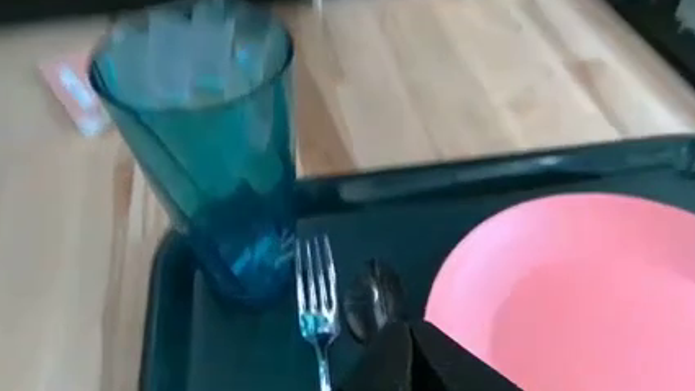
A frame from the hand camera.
For an arm entering from the left edge of the camera's view, which of the dark spoon near (373, 300) or the cup near (192, 59) is first in line?
A: the cup
B: the dark spoon
Answer:
A
Which way, left or right in the camera's view, would the dark spoon near (373, 300) move if kicked on the side turned toward the cup near (192, 59)?
A: right
B: left
Answer:
A
